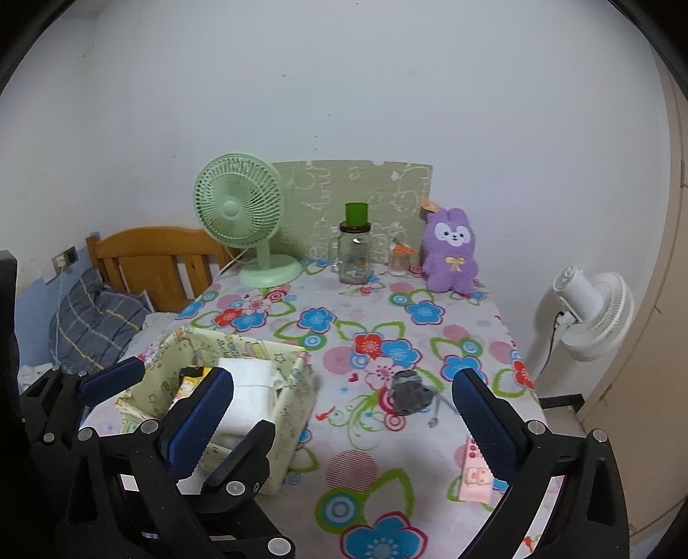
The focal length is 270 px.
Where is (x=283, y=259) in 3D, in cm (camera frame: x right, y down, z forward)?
(-16.4, -9.7, 72.7)

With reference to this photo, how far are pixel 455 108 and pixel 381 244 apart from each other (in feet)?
1.437

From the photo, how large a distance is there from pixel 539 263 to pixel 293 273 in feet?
2.446

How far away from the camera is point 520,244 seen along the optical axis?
2.114 feet

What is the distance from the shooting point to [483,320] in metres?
0.497

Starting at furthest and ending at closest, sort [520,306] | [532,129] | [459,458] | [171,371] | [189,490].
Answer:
1. [520,306]
2. [532,129]
3. [171,371]
4. [459,458]
5. [189,490]

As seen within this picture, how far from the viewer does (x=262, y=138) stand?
0.621 meters

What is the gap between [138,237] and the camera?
0.802 m

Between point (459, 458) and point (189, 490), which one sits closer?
point (189, 490)

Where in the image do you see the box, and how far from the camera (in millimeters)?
(297, 413), 270 millimeters

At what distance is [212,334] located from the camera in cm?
32.2

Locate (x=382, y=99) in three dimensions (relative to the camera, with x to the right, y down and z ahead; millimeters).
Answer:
(103, -491, 528)

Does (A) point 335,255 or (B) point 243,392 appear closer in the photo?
(B) point 243,392

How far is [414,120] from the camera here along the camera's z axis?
1.788 feet

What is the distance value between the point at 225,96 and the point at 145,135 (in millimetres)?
374

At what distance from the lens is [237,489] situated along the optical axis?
0.071m

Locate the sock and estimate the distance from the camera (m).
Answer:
[409,391], 0.321 m

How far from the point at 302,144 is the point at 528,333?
96.3 cm

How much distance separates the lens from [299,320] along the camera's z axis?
0.516 meters
